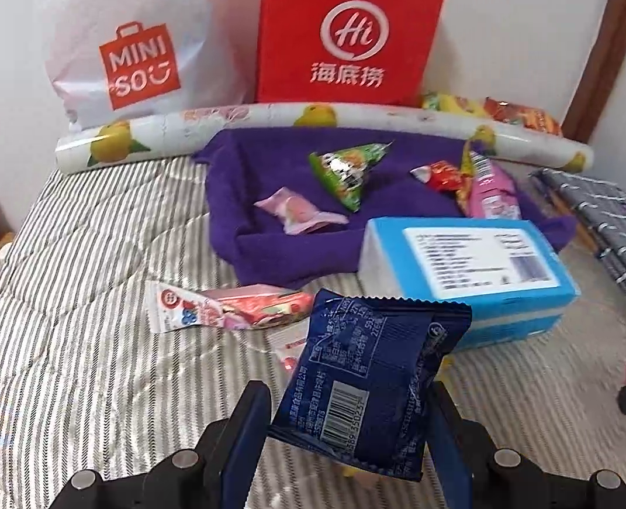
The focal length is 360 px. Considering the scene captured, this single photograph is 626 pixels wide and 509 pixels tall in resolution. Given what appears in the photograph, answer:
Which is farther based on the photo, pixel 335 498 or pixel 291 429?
pixel 335 498

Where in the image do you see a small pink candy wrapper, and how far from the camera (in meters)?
(298, 210), 0.289 meters

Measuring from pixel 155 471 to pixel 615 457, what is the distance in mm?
313

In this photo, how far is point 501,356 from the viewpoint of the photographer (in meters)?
0.24

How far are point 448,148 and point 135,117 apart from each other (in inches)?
15.65

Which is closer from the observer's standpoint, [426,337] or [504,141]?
[426,337]

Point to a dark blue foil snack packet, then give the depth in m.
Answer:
(372, 381), 0.102 m

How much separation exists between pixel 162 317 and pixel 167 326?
1.4cm

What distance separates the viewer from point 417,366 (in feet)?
0.33

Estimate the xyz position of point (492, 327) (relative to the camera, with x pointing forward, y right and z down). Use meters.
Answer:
(0.226, 0.125, 0.049)

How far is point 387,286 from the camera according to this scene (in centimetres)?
22.8

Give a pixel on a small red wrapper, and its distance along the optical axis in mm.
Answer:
(439, 175), 390 mm

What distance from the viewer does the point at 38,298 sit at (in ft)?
0.80

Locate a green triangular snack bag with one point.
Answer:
[351,172]

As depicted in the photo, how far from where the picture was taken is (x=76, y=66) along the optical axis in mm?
319

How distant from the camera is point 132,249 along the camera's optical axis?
0.970 ft

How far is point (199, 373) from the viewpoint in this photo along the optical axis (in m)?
0.22

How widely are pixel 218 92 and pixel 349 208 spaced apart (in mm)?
234

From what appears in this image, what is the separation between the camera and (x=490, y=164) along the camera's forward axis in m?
0.32

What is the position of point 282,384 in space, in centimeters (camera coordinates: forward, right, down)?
(21.5, -2.0, 8.1)

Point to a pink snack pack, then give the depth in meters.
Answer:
[491,189], 0.308 meters
